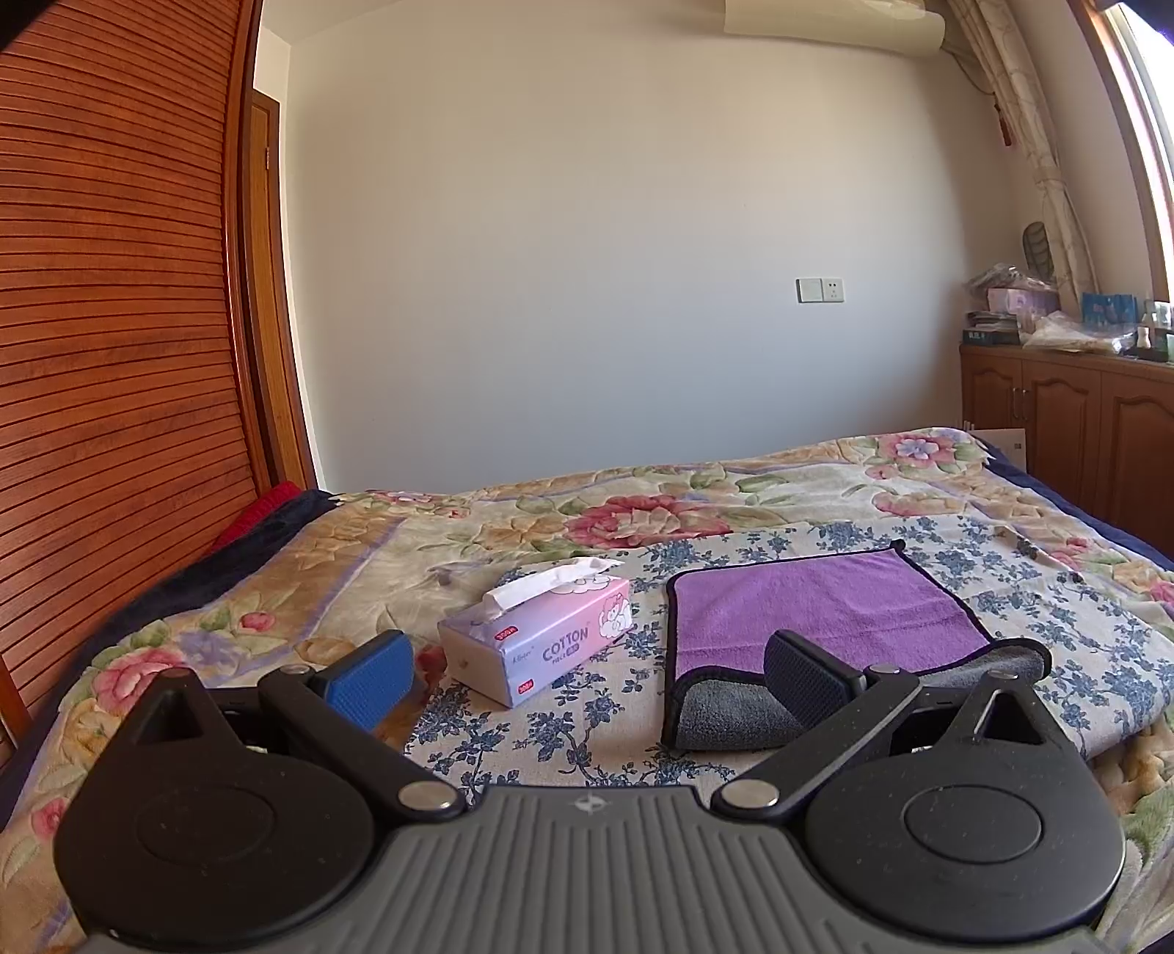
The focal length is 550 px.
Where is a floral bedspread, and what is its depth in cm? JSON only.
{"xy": [385, 561], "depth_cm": 77.8}
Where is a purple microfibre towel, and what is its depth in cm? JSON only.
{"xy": [866, 607], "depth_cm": 47.1}
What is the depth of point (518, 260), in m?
1.721
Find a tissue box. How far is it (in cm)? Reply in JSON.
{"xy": [511, 657], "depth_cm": 39.7}
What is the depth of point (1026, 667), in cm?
29.1
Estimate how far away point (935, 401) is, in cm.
173.9
